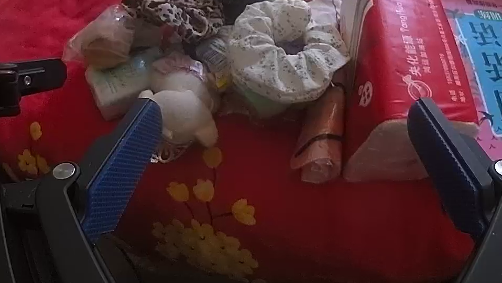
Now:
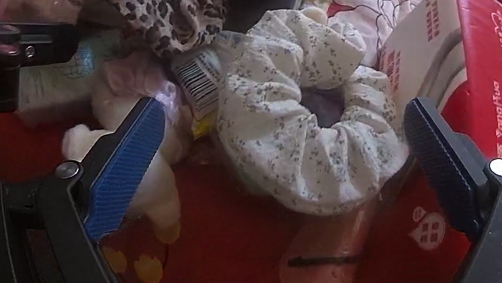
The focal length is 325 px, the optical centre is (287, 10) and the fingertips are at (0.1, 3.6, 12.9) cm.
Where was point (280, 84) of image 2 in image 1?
[258, 35]
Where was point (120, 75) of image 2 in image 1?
[166, 63]
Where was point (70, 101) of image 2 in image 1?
[135, 91]
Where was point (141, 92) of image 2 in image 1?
[182, 67]
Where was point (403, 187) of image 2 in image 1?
[353, 82]
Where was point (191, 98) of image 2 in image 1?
[211, 66]
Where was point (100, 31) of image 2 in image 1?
[144, 50]
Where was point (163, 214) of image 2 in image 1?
[206, 134]
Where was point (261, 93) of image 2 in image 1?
[247, 40]
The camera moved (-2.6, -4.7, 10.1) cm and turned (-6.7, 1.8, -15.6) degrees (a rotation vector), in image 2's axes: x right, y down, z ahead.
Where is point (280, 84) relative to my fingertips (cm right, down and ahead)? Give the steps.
In image 1: (258, 35)
Lens distortion: small
Without the rotation = (258, 35) rotated by (6.7, -1.8, 15.6) degrees = (247, -13)
Shift in y = -13 - 84 = -97 px
Pixels from centre = -13 - 10 = -23 px
Depth = (focal length * move down - pixels from centre * move ahead) / shift = (325 * (-4.7) - (-23) * 10.1) / (-97) = (-1527.5 - (-232.3)) / (-97) = -1295.2 / (-97) = 13.4 cm
Right of the camera = (x - centre x) * depth / focal length = (280 - 287) * 13.4 / 325 = -0.3 cm
Down from the camera = (y - centre y) * depth / focal length = (84 - 10) * 13.4 / 325 = 3.1 cm
From the fingertips = (right, down, depth) - fingertips = (-0.3, 3.1, 13.4) - (0.1, 3.6, 12.9) = (-0.4, -0.5, 0.5) cm
If I closed now, would that point be between the fingertips? maybe
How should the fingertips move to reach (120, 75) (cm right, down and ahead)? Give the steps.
In image 1: (166, 63)
Lens distortion: large, but it has little effect on this depth
Without the rotation = (166, 63) rotated by (6.7, -1.8, 15.6) degrees = (150, -11)
Shift in y = -11 - 75 = -86 px
Pixels from centre = -11 - 10 = -21 px
Depth = (focal length * move down - pixels from centre * move ahead) / shift = (325 * (-4.7) - (-21) * 10.1) / (-86) = (-1527.5 - (-212.1)) / (-86) = -1315.4 / (-86) = 15.3 cm
Right of the camera ≈ -8.8 cm
Down from the camera ≈ 3.4 cm
From the fingertips = (right, down, depth) - fingertips = (-8.8, 3.4, 15.3) - (0.1, 3.6, 12.9) = (-8.9, -0.2, 2.4) cm
If I closed now, would that point be between the fingertips? no
